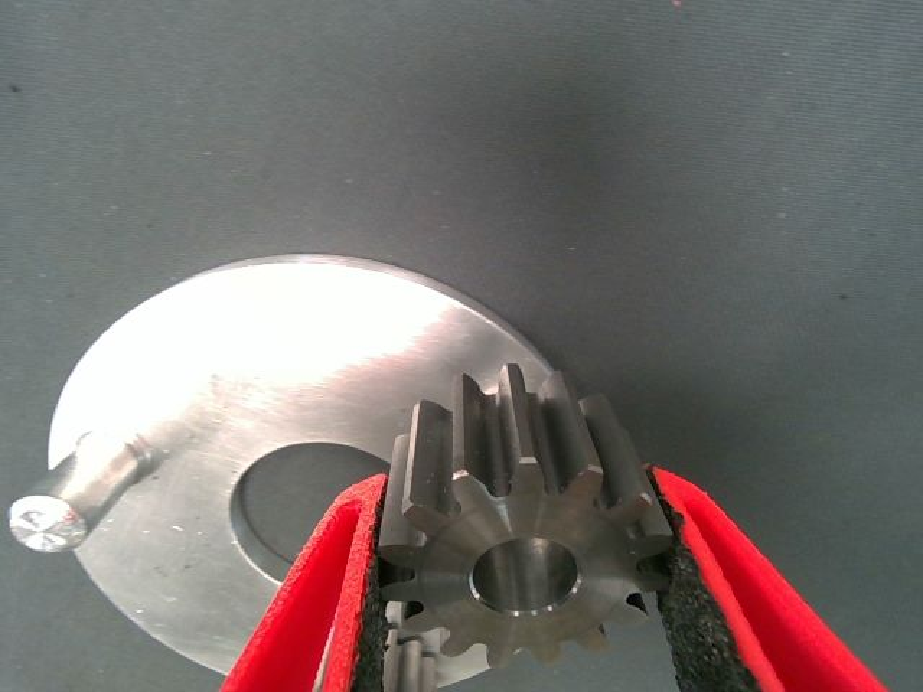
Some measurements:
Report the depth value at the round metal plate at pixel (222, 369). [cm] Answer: The camera's distance to the round metal plate at pixel (222, 369) comes out to 12.3 centimetres.
